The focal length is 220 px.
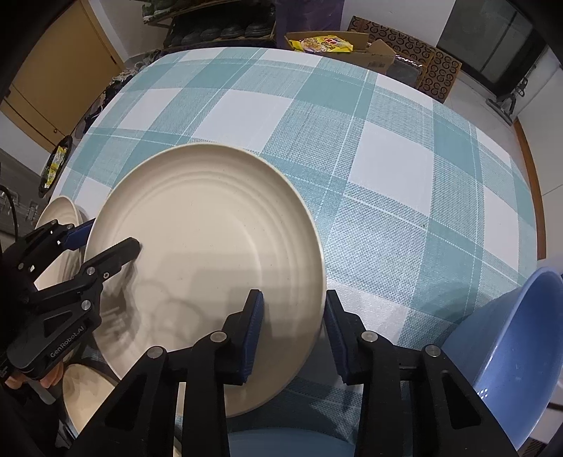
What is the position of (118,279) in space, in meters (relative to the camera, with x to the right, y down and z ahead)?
(-0.149, 0.031, 0.139)

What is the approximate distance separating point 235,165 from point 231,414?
16.4 cm

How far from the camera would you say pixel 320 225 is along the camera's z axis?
0.498 feet

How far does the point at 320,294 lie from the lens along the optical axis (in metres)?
0.117

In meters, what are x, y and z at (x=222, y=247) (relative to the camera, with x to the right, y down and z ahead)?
(-0.048, 0.003, 0.144)

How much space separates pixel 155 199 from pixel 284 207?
110 mm

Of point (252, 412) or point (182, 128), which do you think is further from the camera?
point (182, 128)

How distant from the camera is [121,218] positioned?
0.144 m

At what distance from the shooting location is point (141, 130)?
0.590 ft

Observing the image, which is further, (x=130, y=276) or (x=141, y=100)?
(x=141, y=100)

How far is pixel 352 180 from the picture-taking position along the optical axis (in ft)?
0.523

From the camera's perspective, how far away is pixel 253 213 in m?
0.144

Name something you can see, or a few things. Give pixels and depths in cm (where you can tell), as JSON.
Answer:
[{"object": "blue bowl", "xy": [507, 352]}, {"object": "large cream plate", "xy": [211, 253], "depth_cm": 14.3}]

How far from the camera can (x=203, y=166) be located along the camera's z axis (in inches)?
5.79

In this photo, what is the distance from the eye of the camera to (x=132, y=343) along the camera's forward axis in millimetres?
128

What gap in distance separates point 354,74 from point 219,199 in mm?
216

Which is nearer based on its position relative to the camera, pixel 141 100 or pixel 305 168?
pixel 305 168
